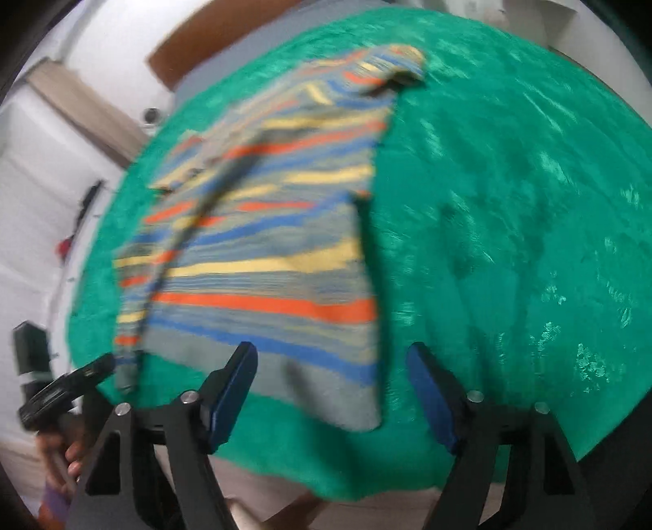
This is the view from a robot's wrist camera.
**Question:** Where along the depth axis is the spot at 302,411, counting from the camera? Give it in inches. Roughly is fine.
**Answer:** ~5 in

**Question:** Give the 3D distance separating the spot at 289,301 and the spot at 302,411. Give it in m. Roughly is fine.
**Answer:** ~0.07 m

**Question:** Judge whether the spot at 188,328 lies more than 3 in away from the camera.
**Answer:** yes

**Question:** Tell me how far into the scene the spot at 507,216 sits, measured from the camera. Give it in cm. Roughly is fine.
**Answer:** ~10 cm

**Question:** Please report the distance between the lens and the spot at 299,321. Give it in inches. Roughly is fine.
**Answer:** ~5 in

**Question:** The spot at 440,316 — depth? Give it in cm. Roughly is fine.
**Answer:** ~11 cm

